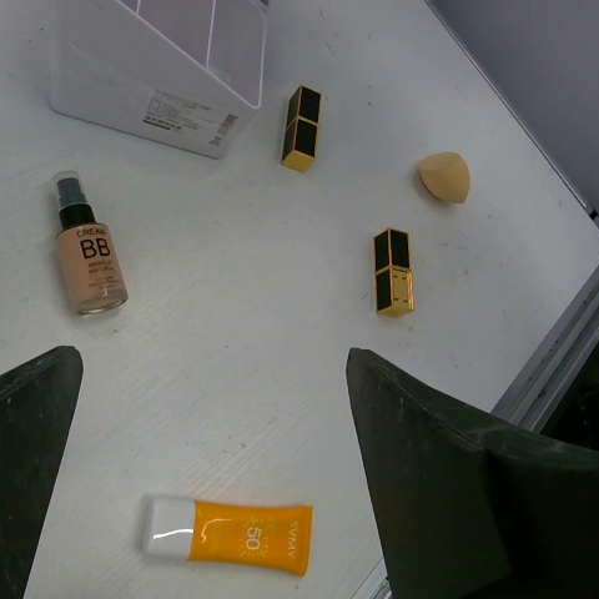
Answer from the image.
> To be placed on the beige bottle, does the white box at <167, 71> have to go down or up in the frame?
down
> Which way must the beige bottle move to be centred horizontally in the photo, right or left?
right
> Is the end effector's horizontal position to the right of the white box at <167, 71>? (yes/no)
yes
> Would the gripper fingertips overshoot the beige bottle given a forward move of 10 inches? (yes/no)
yes
